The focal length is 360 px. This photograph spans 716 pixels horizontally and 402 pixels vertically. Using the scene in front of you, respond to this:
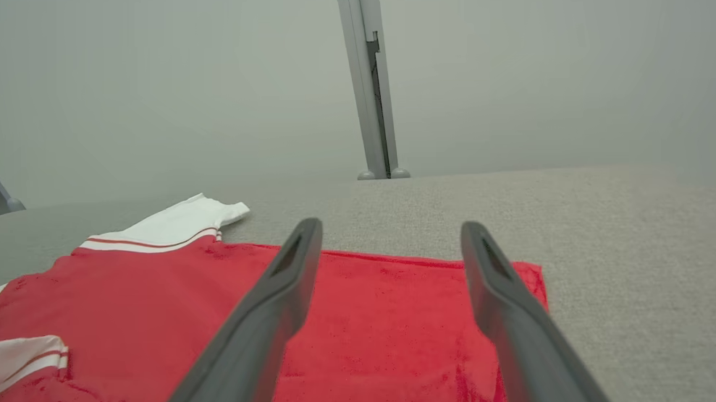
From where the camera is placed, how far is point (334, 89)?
2.203ft

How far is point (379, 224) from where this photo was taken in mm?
329

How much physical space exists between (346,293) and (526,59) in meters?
0.53

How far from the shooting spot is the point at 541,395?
57mm

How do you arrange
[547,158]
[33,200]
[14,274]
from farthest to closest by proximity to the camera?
[33,200] > [547,158] > [14,274]

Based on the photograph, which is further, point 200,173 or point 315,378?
point 200,173

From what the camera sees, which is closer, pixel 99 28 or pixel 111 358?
pixel 111 358

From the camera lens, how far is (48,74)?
2.560ft

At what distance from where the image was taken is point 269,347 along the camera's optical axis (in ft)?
0.23

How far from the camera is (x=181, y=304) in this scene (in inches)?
10.68

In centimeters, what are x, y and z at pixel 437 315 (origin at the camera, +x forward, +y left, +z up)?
(21.8, -5.0, -7.2)

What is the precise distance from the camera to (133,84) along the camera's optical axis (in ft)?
2.47

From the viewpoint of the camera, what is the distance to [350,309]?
0.773 feet

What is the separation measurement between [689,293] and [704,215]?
0.11 meters

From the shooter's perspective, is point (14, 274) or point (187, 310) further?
point (14, 274)

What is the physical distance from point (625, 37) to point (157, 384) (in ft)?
2.37

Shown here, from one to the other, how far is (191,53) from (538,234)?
2.256 feet

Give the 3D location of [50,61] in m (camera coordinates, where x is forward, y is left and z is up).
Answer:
(0.764, 0.624, 0.283)

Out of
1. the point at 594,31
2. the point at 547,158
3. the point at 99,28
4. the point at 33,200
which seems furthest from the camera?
the point at 33,200

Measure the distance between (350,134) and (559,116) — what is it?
391 mm

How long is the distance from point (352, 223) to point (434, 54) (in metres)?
0.40

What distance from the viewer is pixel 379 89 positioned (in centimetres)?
66.0

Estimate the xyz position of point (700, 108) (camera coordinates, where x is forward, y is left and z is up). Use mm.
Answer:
(532, -582, 161)
